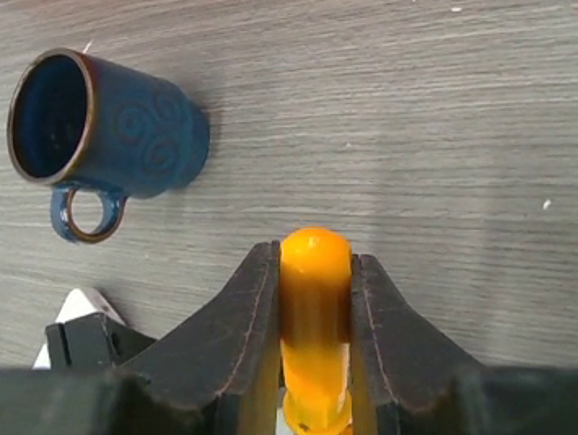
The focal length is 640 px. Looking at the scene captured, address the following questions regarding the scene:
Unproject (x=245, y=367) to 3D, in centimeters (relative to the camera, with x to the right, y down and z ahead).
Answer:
(-0.5, 1.9, 8.2)

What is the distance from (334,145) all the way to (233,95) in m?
0.070

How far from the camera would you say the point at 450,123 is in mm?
259

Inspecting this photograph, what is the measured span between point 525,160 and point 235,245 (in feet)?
0.490

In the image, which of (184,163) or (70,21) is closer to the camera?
(184,163)

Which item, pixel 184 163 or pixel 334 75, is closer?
pixel 334 75

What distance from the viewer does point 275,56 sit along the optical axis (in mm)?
317

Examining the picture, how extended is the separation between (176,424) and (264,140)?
0.277 metres

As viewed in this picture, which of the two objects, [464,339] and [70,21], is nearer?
[464,339]

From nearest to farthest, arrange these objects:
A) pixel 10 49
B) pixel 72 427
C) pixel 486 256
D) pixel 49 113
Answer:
pixel 72 427 → pixel 486 256 → pixel 49 113 → pixel 10 49

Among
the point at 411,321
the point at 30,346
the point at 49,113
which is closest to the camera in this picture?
the point at 411,321

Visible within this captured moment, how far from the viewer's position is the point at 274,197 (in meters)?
0.311

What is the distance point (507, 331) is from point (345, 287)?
0.436 ft

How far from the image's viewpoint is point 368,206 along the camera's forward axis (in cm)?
28.0

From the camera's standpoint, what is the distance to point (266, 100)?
0.318 metres

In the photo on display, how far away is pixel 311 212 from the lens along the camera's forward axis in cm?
29.8

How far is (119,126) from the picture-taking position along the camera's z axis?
0.284 m

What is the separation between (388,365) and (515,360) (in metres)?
0.176

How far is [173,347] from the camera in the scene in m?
0.089

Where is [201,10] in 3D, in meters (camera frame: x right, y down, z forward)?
(-0.048, -0.115, 0.351)

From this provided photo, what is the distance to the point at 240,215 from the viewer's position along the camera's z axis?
12.74 inches

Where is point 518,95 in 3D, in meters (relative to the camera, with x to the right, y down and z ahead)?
(0.090, -0.048, 0.242)

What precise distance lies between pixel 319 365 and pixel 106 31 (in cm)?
32.1
